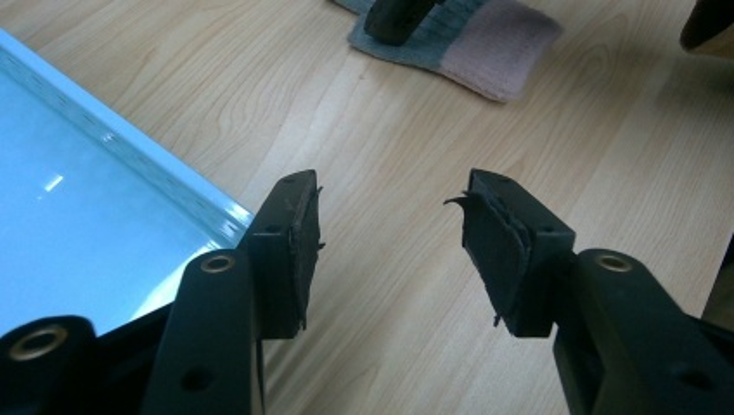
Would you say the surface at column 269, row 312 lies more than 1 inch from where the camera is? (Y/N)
Y.
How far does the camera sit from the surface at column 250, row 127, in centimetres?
Approx. 22.7 centimetres.
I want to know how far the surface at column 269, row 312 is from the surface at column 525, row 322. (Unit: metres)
Approx. 0.057 metres.
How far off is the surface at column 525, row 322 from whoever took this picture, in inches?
Approx. 3.3 inches.
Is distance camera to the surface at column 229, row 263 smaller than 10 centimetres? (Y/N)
Y.
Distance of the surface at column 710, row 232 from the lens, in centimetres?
Approx. 21.7 centimetres.
